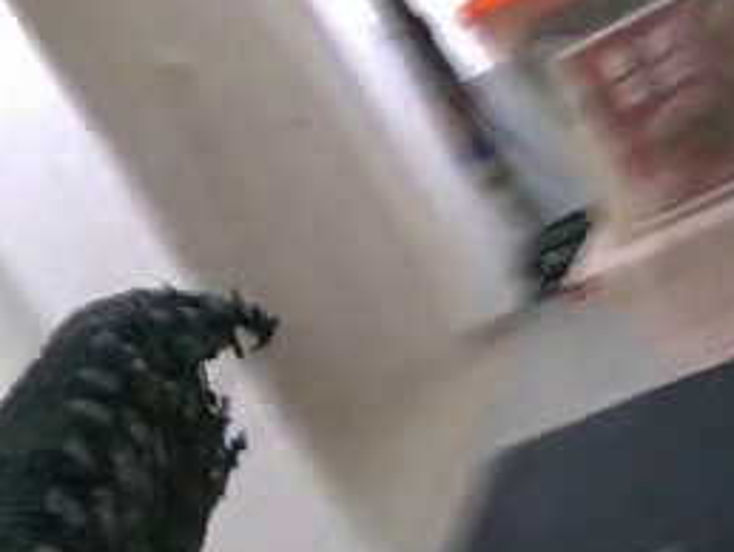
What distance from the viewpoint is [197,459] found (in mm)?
89

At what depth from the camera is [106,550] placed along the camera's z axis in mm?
71

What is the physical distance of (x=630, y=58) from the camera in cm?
97.5

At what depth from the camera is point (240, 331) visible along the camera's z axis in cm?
10.1

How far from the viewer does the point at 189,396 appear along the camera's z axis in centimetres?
8.8

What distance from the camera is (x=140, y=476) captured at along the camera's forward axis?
78mm

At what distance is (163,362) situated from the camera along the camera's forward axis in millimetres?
86

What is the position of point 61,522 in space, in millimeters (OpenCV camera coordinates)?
(-18, 15, 69)

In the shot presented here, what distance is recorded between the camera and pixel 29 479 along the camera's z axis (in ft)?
0.232

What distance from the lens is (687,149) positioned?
38.74 inches
